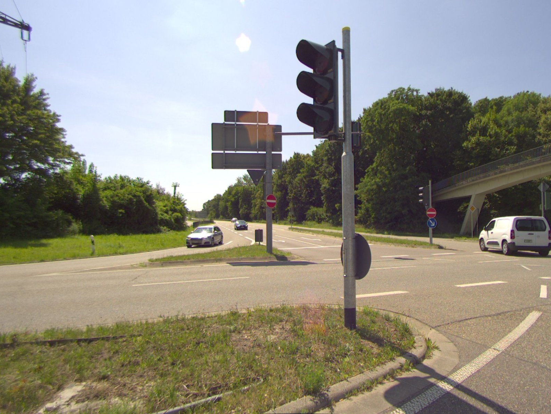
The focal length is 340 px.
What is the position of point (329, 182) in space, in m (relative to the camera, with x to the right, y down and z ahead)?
(9.74, -4.22, 59.88)

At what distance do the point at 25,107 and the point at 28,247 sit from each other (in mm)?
11763

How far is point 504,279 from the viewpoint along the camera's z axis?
780 cm

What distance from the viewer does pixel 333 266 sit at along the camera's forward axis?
10.7 m

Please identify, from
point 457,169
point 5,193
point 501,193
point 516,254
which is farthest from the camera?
point 457,169

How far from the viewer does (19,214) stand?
867 inches

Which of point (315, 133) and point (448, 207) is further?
point (448, 207)

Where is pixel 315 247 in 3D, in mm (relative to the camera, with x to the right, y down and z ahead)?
(2330, 2213, 19256)

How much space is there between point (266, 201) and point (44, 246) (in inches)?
489

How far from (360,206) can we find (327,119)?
151 ft

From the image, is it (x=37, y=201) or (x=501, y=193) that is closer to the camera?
(x=37, y=201)

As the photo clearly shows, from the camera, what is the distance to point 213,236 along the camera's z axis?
25.1 metres

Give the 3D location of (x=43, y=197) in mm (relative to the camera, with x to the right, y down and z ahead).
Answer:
(-16554, -638, 25512)

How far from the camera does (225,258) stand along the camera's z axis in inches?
537

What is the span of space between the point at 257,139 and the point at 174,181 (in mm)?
28826

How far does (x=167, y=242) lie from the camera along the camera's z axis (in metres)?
24.7

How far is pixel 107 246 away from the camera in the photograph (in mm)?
20858

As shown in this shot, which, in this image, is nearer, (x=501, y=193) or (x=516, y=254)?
(x=516, y=254)

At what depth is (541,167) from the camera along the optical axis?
85.2 feet

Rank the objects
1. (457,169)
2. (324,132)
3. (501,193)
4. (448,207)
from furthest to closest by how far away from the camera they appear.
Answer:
(448,207) > (457,169) > (501,193) > (324,132)

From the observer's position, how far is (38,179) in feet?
81.7

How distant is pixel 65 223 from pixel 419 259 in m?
25.7

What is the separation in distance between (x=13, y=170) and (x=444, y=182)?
46.3 m
